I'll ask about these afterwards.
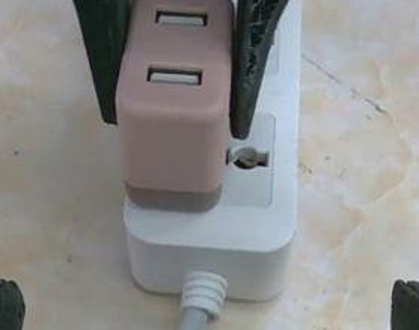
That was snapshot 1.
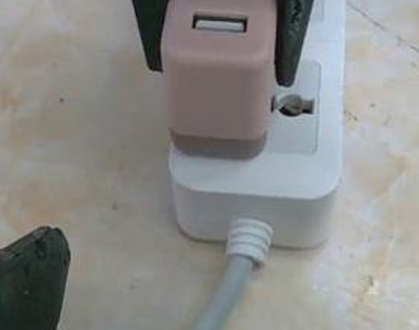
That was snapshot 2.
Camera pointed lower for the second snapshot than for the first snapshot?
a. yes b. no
a.

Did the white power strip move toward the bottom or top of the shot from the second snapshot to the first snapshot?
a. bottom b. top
a.

